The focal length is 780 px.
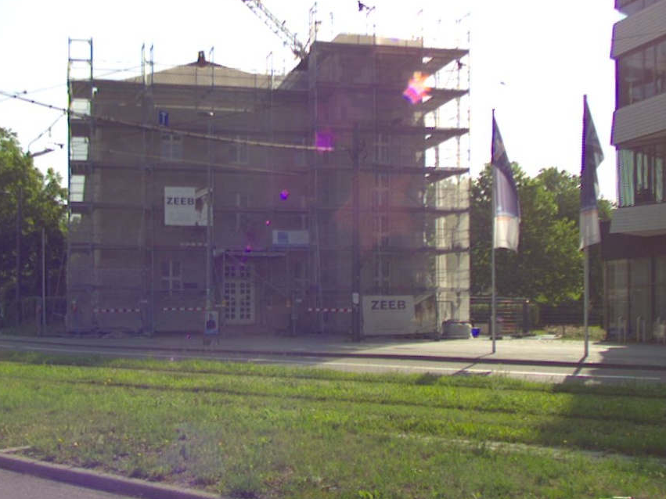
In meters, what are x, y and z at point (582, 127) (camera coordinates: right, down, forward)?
(6.67, -3.21, 23.12)

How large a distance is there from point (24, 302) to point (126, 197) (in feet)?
41.4

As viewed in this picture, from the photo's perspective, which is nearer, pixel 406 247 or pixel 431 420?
pixel 431 420

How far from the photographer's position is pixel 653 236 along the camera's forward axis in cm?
3661

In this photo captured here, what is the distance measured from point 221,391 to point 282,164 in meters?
30.0

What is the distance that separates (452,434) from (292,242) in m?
31.9

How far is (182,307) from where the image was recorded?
39.7 metres

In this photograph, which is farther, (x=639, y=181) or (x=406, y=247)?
(x=406, y=247)

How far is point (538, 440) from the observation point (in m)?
8.37

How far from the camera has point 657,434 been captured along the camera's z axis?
867 centimetres

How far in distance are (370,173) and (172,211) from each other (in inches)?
400

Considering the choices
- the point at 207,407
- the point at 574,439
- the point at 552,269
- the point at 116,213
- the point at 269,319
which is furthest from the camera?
the point at 552,269

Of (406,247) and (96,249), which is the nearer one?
(96,249)

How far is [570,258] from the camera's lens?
6876 centimetres

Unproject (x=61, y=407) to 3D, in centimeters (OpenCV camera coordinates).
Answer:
(-372, 210, 1021)

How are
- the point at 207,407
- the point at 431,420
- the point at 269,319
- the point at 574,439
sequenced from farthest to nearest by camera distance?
the point at 269,319, the point at 207,407, the point at 431,420, the point at 574,439

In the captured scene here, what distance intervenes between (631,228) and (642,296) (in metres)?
4.57

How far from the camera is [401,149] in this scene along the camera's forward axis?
42.8 m

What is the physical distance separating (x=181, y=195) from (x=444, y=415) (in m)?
30.2

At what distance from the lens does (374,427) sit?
29.8 feet

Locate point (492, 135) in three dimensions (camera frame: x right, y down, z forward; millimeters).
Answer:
(4522, -3198, 24170)

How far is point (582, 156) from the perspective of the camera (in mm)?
23052

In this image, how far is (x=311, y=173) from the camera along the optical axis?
40.0m
